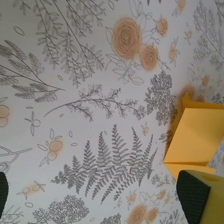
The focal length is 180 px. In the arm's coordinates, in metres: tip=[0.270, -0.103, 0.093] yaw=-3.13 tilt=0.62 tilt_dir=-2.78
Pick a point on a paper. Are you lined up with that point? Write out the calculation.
Paper: pixel (198, 139)
Where the gripper would land if lowered vertically: (39, 133)
Gap right in the image ≈ 0.228 m
Gap up in the image ≈ -0.053 m
Image right, in the arm's axes = (cos(yaw), sin(yaw)) = (cos(-3.13), sin(-3.13)) = (-1.000, -0.012)
Image up, in the arm's axes = (-sin(yaw), cos(yaw)) = (0.012, -1.000)
Move = gap right · image right + gap up · image up = 0.228 · (-1.000, -0.012) + (-0.053) · (0.012, -1.000) = (-0.229, 0.050) m
Target = tip + move = (0.270, -0.103) + (-0.229, 0.050) = (0.041, -0.053) m
Distance to move = √((-0.229)² + 0.050²) = 0.234 m
Lined up (within 0.02 m)? 0.234 ≥ 0.02, so no
